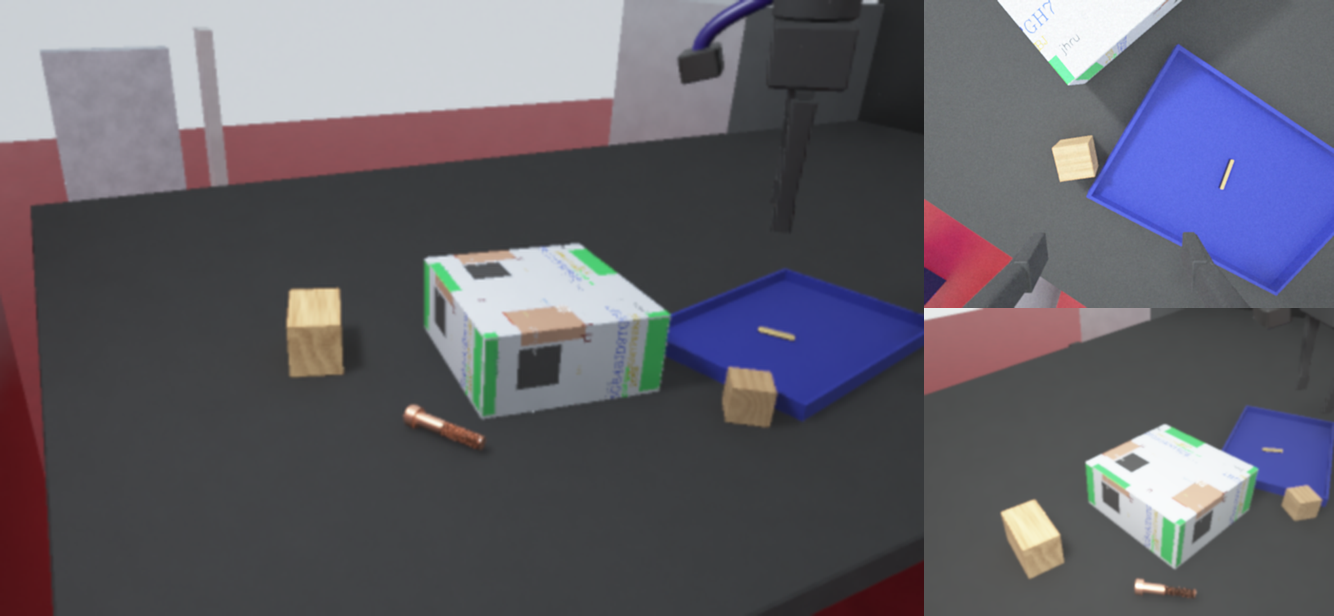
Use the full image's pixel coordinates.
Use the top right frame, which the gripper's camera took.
What is the true 3D distance from the tray seen at (1190,164) to the block seen at (1075,158)? [cm] 13.2
From where the camera is, is the point at (1125,29) the more distant one compared to the block seen at (1075,158)? Yes or no? No
How much farther into the scene does the point at (1052,281) lie than the point at (1314,49)? [cm] 8.1
what's the real distance the point at (1088,134) to the point at (1125,29)
[cm] 13.2
